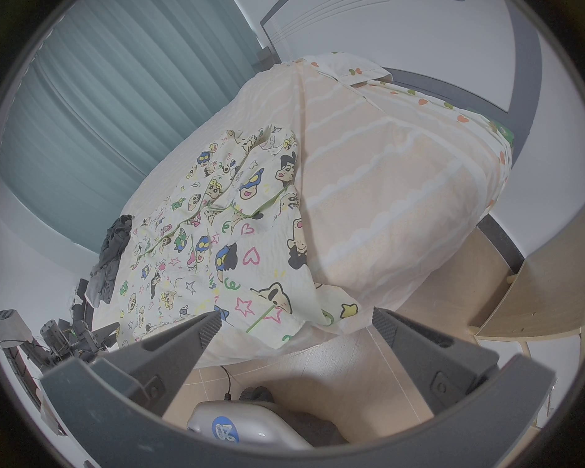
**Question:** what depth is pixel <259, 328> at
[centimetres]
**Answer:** about 16.1 centimeters

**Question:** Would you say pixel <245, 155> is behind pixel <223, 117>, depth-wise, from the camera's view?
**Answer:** no

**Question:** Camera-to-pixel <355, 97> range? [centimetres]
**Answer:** about 25.8 centimeters

